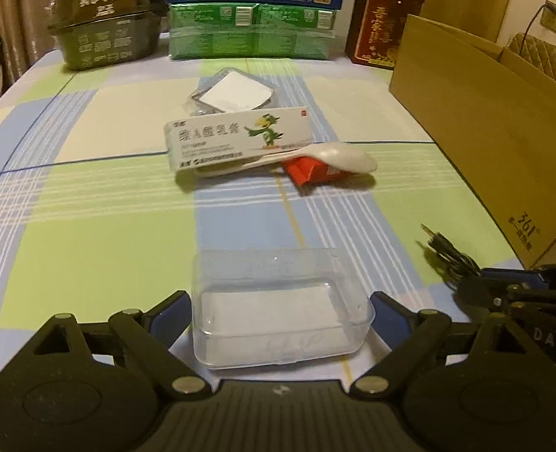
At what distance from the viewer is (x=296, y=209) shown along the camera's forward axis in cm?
23.5

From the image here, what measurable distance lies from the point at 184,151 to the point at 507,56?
522mm

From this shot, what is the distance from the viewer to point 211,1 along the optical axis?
0.370 meters

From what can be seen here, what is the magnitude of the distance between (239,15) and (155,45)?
15.7cm

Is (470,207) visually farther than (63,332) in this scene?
Yes

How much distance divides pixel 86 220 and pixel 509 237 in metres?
0.359

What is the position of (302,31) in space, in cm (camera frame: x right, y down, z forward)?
(3.8, -30.9, 42.7)

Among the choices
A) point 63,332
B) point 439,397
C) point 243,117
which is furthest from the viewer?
point 243,117

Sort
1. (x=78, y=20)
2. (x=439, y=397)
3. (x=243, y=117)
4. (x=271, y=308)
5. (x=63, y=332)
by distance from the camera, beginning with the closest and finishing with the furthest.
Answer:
(x=439, y=397)
(x=63, y=332)
(x=271, y=308)
(x=243, y=117)
(x=78, y=20)

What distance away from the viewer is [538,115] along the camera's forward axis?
0.176 m

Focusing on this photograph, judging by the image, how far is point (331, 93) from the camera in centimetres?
38.9

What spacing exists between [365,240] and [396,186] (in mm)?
80

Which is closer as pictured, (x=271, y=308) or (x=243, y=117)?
(x=271, y=308)

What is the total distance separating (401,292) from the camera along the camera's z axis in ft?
0.632

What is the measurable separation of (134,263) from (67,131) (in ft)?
0.692

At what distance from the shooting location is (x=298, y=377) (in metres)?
0.144

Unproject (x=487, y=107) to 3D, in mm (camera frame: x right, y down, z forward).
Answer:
(201, -113, 235)

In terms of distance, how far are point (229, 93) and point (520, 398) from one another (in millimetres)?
308

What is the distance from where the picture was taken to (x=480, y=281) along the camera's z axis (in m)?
0.157

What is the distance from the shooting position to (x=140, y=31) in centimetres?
38.1

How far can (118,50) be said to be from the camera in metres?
0.392

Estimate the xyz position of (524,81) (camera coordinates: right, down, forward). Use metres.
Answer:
(0.207, -0.121, 0.180)
